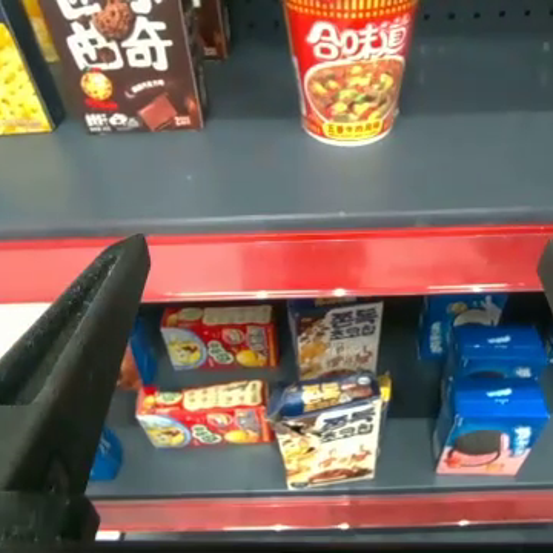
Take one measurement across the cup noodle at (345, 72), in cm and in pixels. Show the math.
Real size ≈ 6.9 cm
Opposite edges: (297, 72), (403, 72)
Size in the image = 403 − 297 = 106 px
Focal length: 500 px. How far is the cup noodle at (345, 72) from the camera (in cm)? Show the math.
Distance from the camera = focal length × real size / size in the image = 500 × 6.9 / 106 = 32.5 cm
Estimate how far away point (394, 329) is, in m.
0.75
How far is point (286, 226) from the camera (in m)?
0.30
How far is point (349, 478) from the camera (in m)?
0.60
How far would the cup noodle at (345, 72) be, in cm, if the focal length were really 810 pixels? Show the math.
Distance from the camera = focal length × real size / size in the image = 810 × 6.9 / 106 = 52.7 cm
